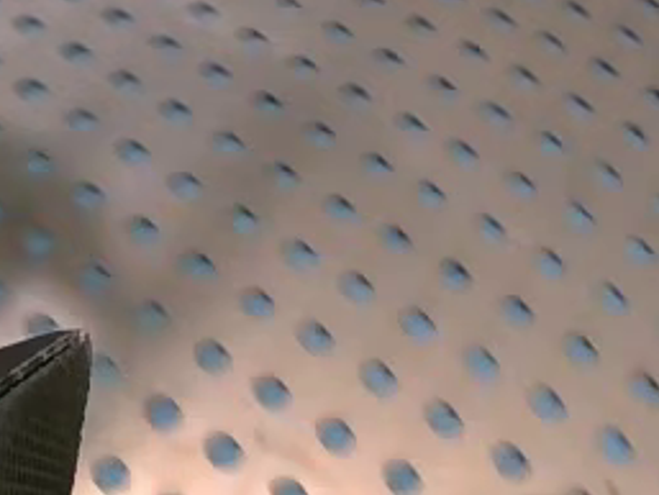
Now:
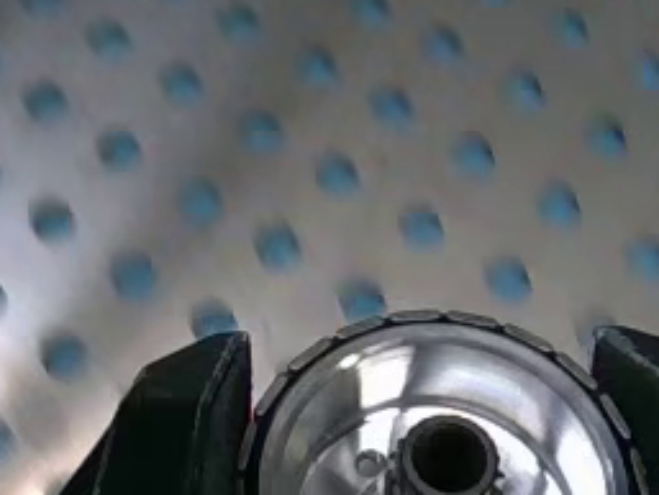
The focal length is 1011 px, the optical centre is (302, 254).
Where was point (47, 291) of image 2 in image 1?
out of view
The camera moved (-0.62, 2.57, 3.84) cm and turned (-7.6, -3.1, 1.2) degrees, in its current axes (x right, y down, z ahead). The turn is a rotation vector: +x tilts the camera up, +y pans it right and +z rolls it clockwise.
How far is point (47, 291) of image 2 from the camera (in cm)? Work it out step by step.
In image 1: out of view, so can't triangulate
Depth by eye ≈ 14.7 cm
